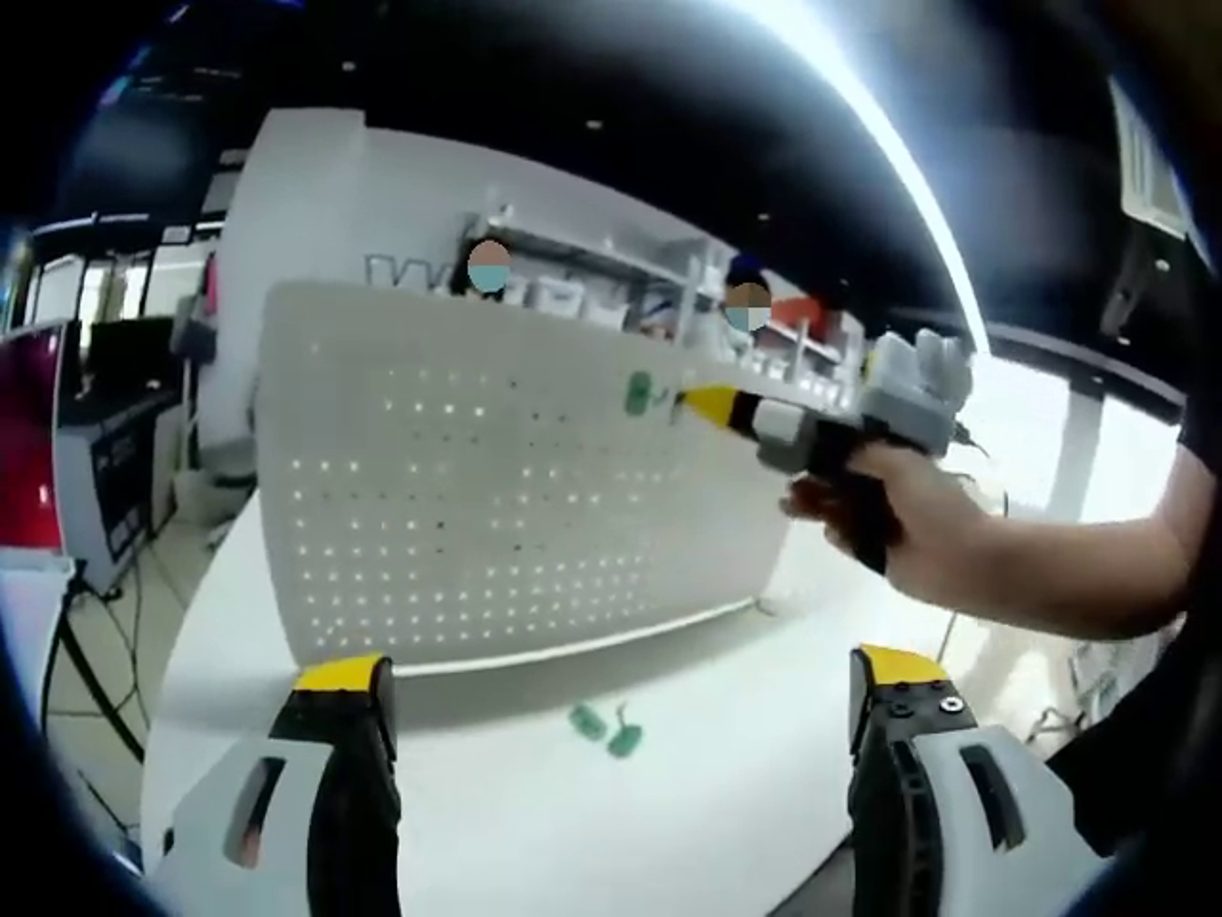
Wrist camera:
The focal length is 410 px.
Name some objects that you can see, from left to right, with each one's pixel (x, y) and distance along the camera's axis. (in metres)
1. white pegboard: [443, 480]; 0.319 m
2. green plastic part: [592, 726]; 0.344 m
3. metal shelf: [623, 266]; 2.498 m
4. green plastic part: [629, 736]; 0.339 m
5. green plastic part: [638, 388]; 0.395 m

